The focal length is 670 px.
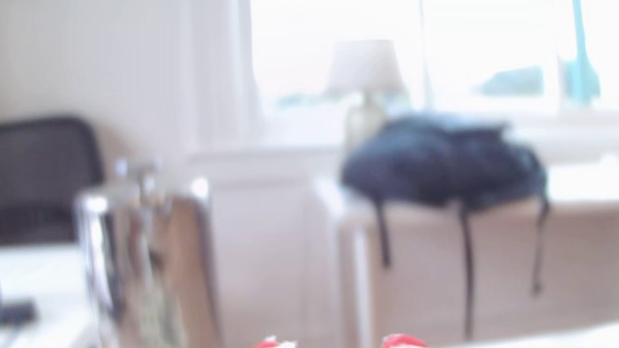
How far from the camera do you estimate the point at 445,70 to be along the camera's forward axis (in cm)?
184.3

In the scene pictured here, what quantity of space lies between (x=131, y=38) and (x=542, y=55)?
1187 millimetres

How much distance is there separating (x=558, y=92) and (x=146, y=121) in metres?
1.205

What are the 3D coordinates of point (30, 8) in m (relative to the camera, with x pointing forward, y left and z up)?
(1.666, 0.791, 0.487)

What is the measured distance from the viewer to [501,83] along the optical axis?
1.859 m

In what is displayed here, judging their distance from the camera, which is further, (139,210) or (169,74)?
(169,74)

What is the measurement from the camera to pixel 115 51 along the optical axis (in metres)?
1.710

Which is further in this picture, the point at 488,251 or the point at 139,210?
the point at 488,251

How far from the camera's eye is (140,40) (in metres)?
1.711

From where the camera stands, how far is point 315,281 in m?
1.838

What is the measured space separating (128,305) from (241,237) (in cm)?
142.1

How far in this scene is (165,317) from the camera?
39.8 cm

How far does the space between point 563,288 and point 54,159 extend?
59.67 inches

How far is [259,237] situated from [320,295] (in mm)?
242

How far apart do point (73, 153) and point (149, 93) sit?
0.265 meters

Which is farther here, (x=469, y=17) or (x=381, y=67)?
(x=469, y=17)

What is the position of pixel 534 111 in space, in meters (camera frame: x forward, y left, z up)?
(1.878, -0.668, 0.197)

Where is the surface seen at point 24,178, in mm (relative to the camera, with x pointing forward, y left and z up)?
(1699, 795, 1)

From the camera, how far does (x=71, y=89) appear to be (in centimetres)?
171.7

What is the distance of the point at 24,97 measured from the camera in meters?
1.709

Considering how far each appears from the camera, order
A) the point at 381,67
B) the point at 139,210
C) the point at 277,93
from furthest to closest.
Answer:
the point at 277,93 > the point at 381,67 > the point at 139,210

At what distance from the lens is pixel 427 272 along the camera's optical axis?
164.4cm

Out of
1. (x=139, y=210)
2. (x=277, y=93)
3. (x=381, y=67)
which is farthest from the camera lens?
(x=277, y=93)
